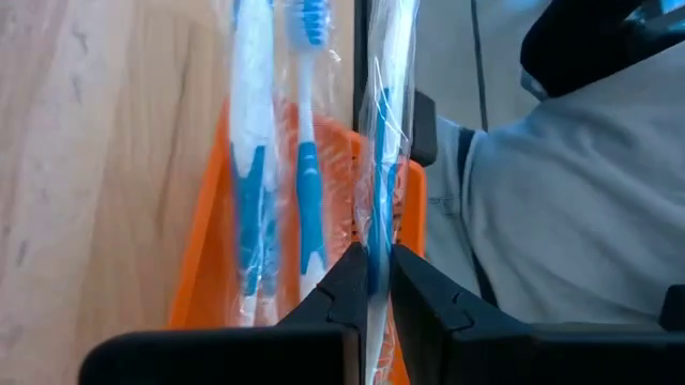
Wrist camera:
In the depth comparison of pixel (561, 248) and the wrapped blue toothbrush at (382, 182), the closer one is the wrapped blue toothbrush at (382, 182).
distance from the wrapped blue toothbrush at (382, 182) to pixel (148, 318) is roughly 4.7in
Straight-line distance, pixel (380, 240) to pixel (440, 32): 83.7in.
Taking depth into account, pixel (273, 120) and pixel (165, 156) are 2.9in apart.
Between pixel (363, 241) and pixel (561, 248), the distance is 17.2in.
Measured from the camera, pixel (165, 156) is 6.4in away.
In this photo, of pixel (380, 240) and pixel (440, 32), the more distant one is pixel (440, 32).
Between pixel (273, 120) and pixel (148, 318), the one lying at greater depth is pixel (148, 318).
